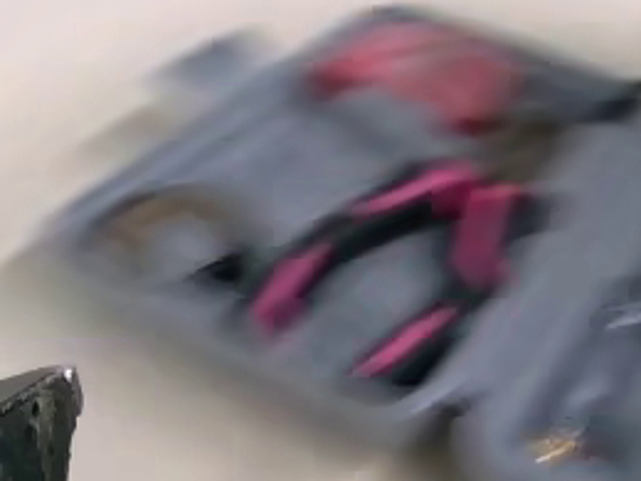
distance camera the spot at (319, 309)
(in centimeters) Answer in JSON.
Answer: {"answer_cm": 24.4}
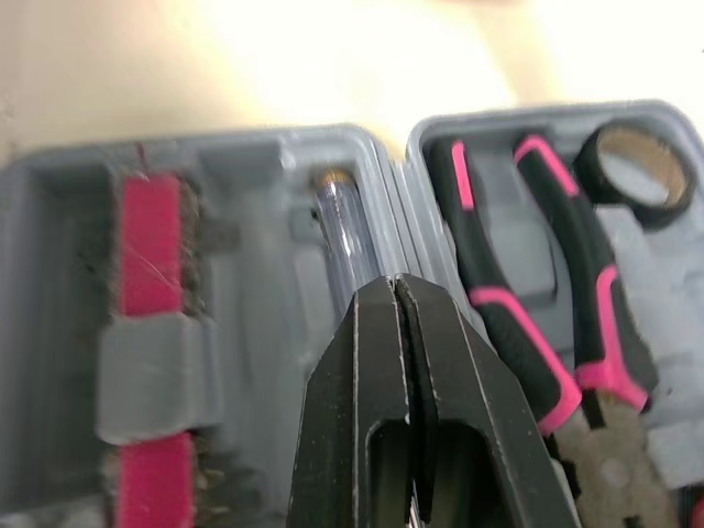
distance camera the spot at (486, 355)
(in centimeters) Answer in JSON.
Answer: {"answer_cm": 6.5}
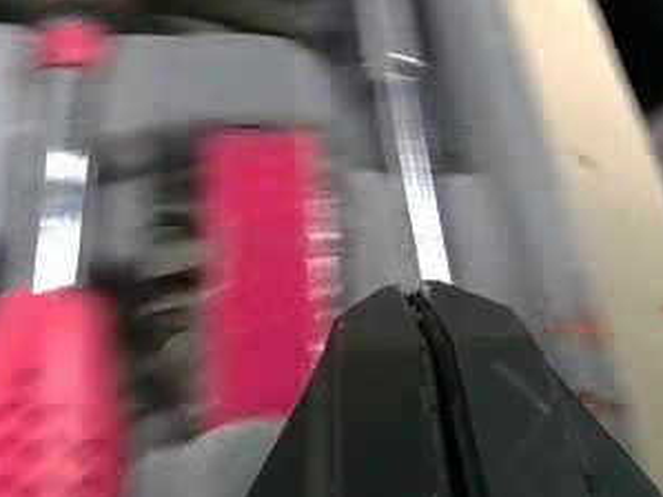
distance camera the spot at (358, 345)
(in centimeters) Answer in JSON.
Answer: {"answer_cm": 8.0}
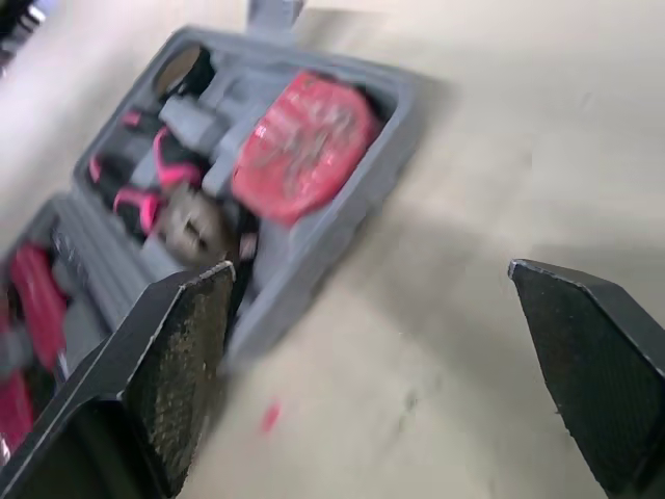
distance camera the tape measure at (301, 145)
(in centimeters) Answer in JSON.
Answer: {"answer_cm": 15.2}
